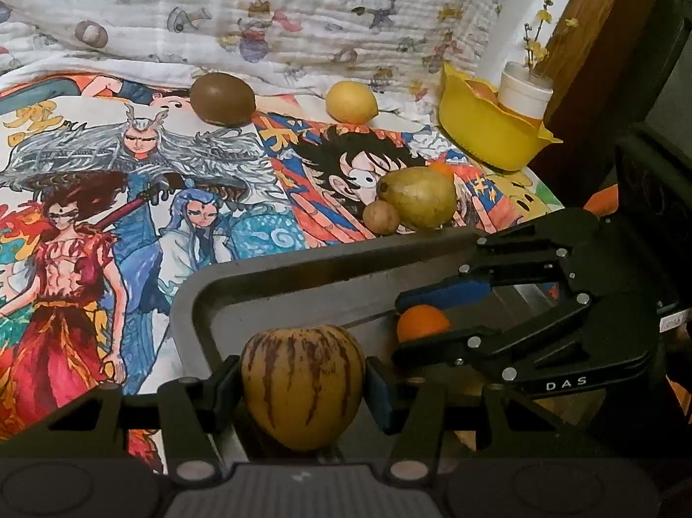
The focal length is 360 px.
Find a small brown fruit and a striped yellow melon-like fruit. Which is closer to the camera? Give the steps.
Small brown fruit: pixel (380, 217), depth ~ 27.6 cm
Striped yellow melon-like fruit: pixel (301, 385), depth ~ 12.3 cm
Compare the depths: 12.3 < 27.6
Answer: striped yellow melon-like fruit
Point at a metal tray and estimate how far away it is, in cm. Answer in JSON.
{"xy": [200, 294], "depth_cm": 18.6}
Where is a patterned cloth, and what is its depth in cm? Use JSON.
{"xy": [200, 0], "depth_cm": 28.1}
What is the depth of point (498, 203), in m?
0.359
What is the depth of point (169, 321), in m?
0.178
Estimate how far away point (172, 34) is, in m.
0.299
